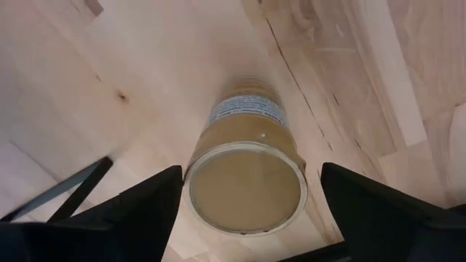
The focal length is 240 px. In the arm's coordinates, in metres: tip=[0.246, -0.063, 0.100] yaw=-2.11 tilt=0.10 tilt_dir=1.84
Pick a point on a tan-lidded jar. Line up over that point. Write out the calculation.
Tan-lidded jar: at (246, 192)
Going straight down, the gripper lands at: (256, 174)
Error right in the image: about -0.005 m
Error up in the image: about -0.010 m
Image right, in the arm's axes = (cos(yaw), sin(yaw)) = (cos(-2.11), sin(-2.11)) = (-0.513, -0.858)
Image up, in the arm's axes = (-sin(yaw), cos(yaw)) = (0.858, -0.513)
Move = error right * image right + error up * image up = -0.005 * (-0.513, -0.858) + (-0.010) * (0.858, -0.513) = (-0.006, 0.009) m
Target = tip + move = (0.246, -0.063) + (-0.006, 0.009) = (0.240, -0.054) m
Length of the move = sqrt((-0.006)^2 + 0.009^2) = 0.011 m
Lined up to begin with (within 0.02 m)? 0.011 < 0.02, so yes
